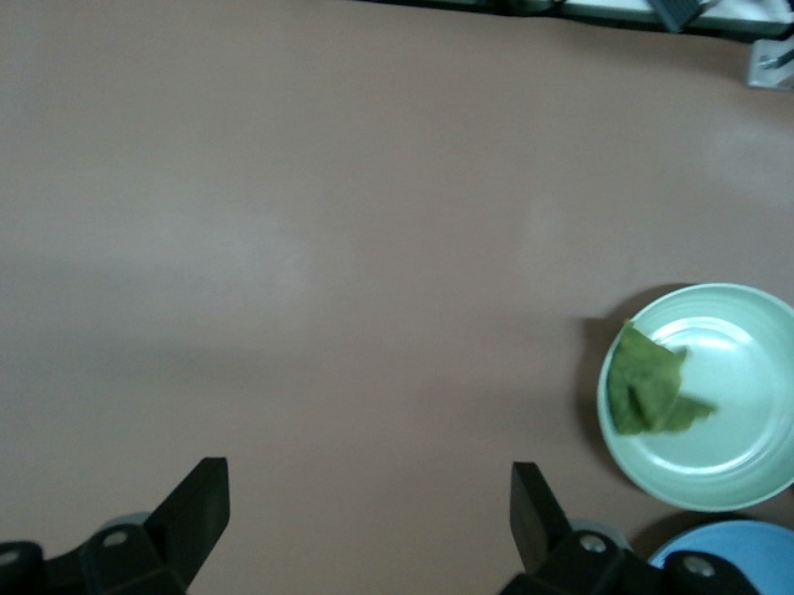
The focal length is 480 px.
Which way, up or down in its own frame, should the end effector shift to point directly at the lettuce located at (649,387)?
To aim directly at the lettuce located at (649,387), the end effector must shift, in its own frame, down.
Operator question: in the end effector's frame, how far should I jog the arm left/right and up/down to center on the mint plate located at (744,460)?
It's 322 mm to the right and 104 mm down in the gripper's frame.
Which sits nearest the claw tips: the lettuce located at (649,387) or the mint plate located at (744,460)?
The answer is the lettuce.
